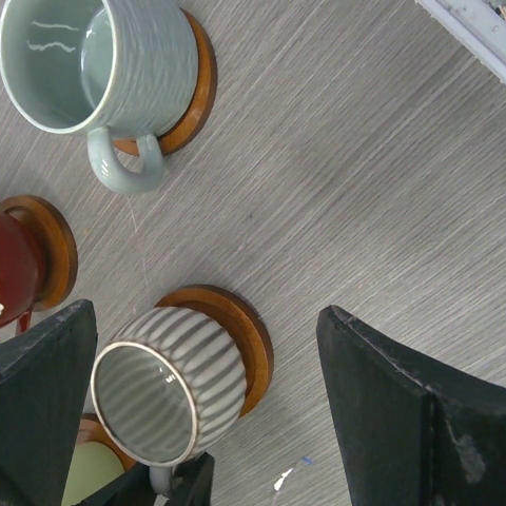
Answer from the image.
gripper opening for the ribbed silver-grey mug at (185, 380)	10.7 centimeters
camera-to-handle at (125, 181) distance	27.7 centimeters
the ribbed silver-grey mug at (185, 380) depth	27.0 centimeters
